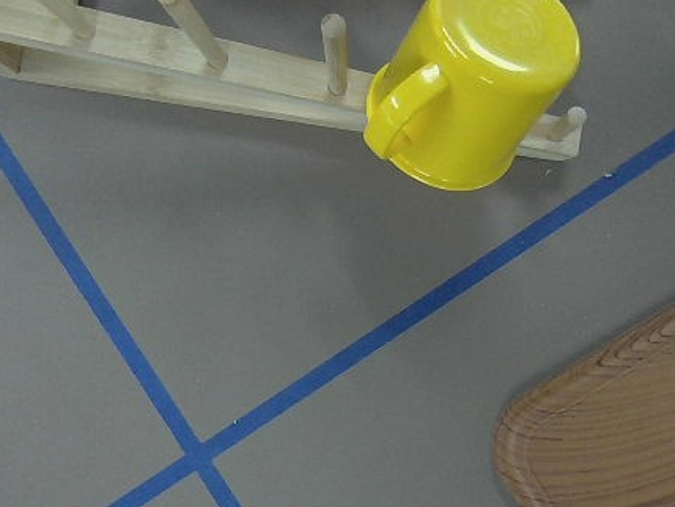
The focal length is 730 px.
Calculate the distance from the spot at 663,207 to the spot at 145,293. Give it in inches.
Roughly 11.0 in.
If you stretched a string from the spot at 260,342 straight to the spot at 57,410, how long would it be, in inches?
Roughly 4.5 in.
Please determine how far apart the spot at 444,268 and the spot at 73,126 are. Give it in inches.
Roughly 8.5 in.
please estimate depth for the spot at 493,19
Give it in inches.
Roughly 11.3 in.
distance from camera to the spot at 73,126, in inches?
Roughly 15.7 in.
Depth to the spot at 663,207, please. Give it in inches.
Roughly 15.2 in.
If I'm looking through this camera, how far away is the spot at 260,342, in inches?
Roughly 15.3 in.
